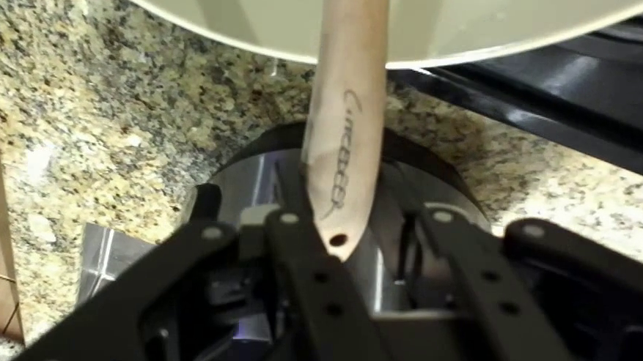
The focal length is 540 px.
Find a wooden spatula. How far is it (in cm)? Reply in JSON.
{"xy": [342, 151], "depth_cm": 15.8}
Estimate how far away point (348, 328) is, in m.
0.08
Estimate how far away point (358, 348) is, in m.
0.08
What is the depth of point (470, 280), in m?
0.10
